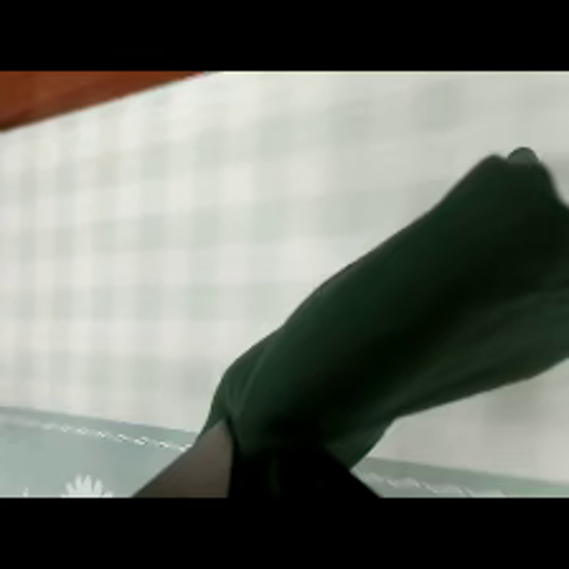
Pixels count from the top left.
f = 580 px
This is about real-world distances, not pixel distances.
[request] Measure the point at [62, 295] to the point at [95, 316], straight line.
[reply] 2.8 in
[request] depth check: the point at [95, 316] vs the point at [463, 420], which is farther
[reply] the point at [95, 316]
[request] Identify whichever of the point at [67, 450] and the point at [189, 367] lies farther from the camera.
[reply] the point at [67, 450]
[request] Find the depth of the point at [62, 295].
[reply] 30.3 in
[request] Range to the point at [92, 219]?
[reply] 28.9 in
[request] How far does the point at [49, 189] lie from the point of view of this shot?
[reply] 31.0 in
